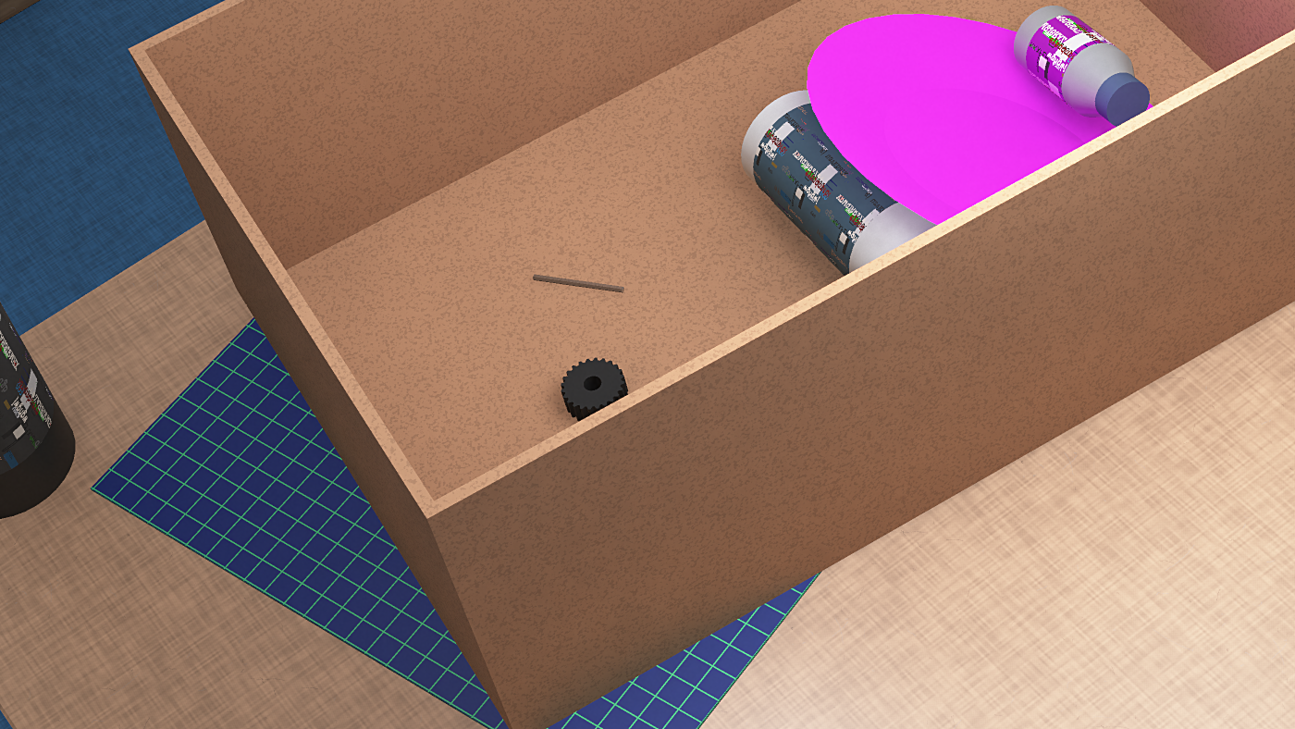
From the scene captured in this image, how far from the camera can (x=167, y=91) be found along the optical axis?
149.7cm

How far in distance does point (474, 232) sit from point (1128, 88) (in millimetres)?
419

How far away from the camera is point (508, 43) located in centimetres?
165.9

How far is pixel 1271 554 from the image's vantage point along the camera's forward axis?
145.2 cm

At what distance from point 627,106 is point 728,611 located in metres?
0.406

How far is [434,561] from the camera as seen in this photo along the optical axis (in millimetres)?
1364

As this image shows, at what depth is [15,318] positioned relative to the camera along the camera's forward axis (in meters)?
2.708

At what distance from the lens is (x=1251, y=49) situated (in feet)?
5.272

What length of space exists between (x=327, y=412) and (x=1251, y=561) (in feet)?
1.716

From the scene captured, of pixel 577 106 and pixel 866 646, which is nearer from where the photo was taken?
pixel 866 646

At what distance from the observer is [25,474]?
1.594 meters

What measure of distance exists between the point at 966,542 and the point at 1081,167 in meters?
0.243

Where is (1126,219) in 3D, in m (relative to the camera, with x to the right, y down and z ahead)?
(0.254, -0.077, 1.410)

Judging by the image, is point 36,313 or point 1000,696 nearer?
point 1000,696

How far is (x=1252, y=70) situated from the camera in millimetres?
1377

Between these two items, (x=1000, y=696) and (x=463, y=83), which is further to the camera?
(x=463, y=83)

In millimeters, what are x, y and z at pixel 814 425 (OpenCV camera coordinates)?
(88, 32, 1393)
